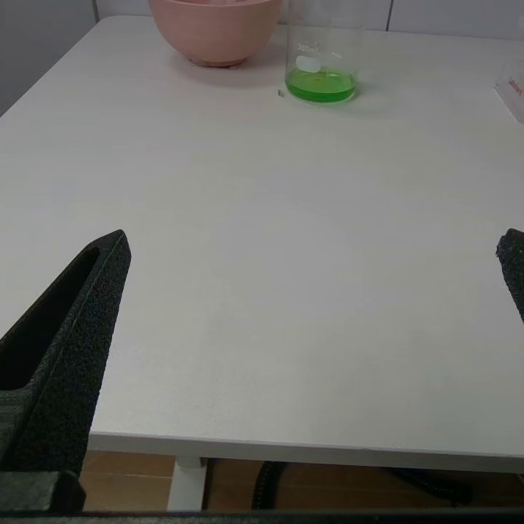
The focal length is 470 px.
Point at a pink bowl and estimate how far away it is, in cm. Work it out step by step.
Pixel: (215, 31)
Edges: (161, 33), (271, 33)
Size in the image = 271 − 161 = 110 px
Actual size ≈ 11.8 cm
Distance from the camera = focal length × actual size ÷ size in the image = 470 × 11.8 ÷ 110 = 50.4 cm
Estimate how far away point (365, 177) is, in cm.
38.0
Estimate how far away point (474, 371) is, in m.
0.251
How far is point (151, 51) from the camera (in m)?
0.548
